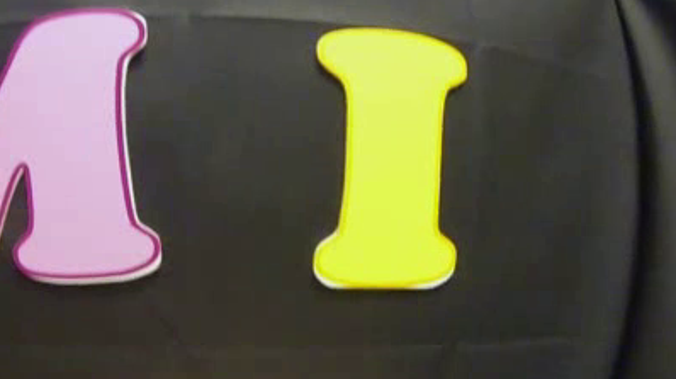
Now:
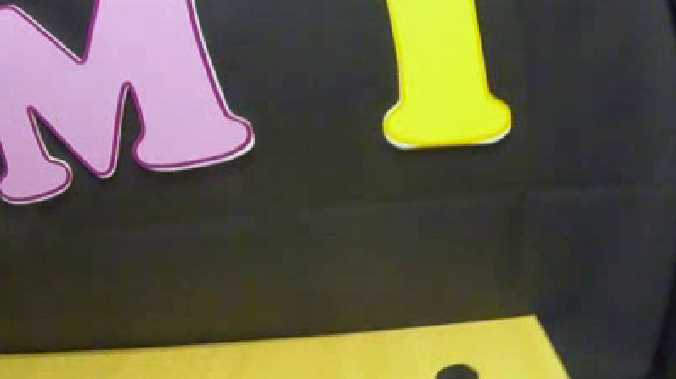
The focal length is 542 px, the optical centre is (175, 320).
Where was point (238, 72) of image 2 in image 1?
[157, 170]
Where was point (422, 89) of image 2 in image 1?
[364, 217]
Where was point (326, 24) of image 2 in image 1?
[273, 125]
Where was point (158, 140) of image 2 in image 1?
[47, 242]
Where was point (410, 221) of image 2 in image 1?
[323, 367]
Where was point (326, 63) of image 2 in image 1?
[263, 173]
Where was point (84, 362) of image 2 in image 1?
out of view
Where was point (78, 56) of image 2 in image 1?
out of view
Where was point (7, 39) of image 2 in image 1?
out of view
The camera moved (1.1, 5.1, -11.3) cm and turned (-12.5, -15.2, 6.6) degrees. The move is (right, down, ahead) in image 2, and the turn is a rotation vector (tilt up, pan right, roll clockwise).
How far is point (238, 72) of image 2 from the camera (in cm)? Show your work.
In image 1: (157, 170)
Lens distortion: too large to triangulate
Estimated depth ~ 54.6 cm
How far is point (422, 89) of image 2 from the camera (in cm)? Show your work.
In image 1: (364, 217)
Lens distortion: too large to triangulate
Estimated depth ~ 51.0 cm
